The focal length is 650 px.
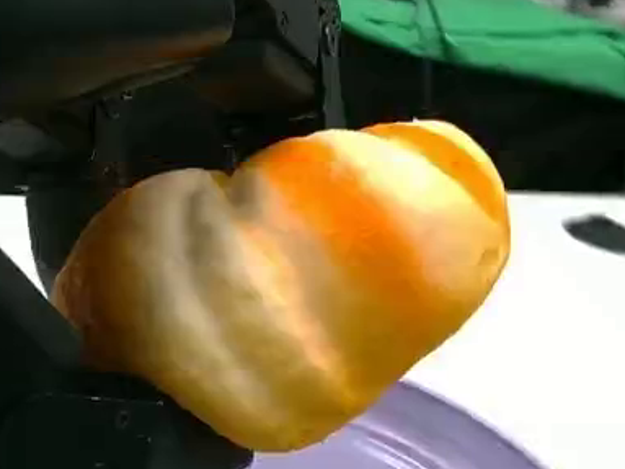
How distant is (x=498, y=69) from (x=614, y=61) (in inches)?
5.01

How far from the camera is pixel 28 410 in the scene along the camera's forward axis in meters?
0.083

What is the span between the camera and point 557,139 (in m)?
0.757

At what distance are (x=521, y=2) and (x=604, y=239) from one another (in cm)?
64.4

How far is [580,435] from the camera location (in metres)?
0.284

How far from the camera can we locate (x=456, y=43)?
0.710 m

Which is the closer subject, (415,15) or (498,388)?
(498,388)

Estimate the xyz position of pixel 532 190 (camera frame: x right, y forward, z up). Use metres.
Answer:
(0.255, 0.779, 0.052)

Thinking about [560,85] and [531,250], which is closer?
[531,250]

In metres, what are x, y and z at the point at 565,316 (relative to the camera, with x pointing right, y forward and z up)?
(0.140, 0.376, -0.046)

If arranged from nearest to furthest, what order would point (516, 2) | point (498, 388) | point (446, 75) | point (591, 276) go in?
1. point (498, 388)
2. point (591, 276)
3. point (446, 75)
4. point (516, 2)

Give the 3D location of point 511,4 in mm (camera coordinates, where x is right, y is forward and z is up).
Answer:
(292, 973, 342)

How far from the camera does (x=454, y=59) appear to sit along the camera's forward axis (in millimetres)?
708

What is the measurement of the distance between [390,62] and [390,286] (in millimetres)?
638

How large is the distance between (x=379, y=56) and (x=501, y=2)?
15.07 inches

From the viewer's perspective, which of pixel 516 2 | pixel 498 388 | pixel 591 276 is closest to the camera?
pixel 498 388

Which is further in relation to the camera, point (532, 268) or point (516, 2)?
point (516, 2)

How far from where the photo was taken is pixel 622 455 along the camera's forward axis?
0.276 meters

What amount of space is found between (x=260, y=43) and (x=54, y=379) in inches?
2.64

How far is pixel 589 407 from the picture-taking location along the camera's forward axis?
0.303 metres

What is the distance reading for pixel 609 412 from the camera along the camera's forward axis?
11.86 inches

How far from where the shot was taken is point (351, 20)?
2.301 feet

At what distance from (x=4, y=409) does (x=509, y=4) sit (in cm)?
101.6
